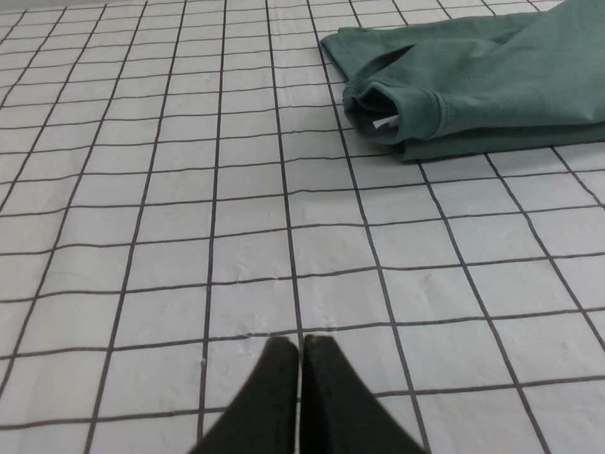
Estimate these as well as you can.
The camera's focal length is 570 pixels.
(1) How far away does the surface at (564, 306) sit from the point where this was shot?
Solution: The depth is 12 in.
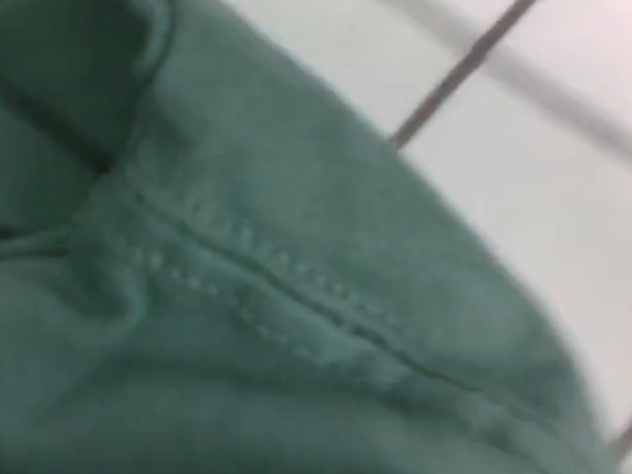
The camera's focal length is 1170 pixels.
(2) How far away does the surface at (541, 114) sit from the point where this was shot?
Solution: The depth is 9 in.
